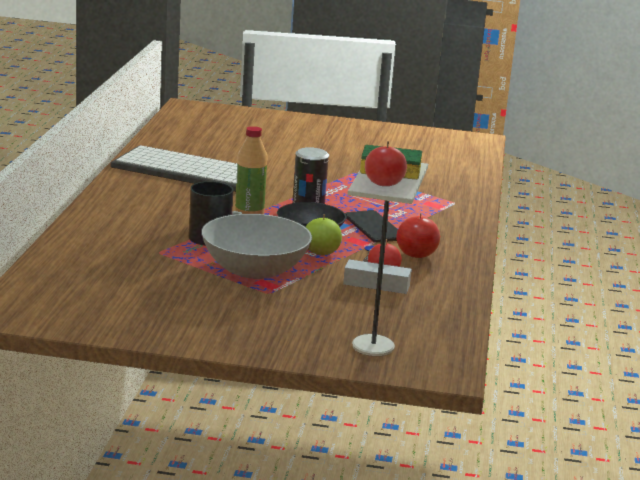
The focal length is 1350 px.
what depth is the can at (310, 175) at
Measure in cm. About 265 cm.
I need the depth offset of the spot at (219, 463) relative to the bowl at (257, 241), please. Measure in cm. About 76 cm.
What's the depth of the bottle at (251, 174) in this frame in cm? About 261 cm.
How far is the can at (310, 175) away from the bottle at (251, 174) in cm? About 12 cm.
